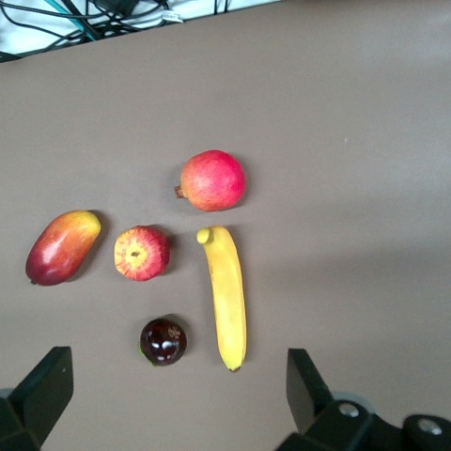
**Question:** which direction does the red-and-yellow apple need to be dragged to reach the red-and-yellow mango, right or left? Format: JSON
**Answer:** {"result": "left"}

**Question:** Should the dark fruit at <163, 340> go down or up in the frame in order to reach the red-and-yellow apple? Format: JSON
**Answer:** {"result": "up"}

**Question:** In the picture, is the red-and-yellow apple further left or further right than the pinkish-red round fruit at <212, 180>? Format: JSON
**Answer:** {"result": "left"}

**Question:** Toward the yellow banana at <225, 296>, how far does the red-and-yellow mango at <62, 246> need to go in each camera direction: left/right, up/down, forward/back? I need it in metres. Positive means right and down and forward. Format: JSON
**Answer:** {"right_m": 0.205, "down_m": 0.060, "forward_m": -0.016}

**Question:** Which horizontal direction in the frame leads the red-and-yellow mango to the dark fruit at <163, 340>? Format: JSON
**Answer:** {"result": "right"}

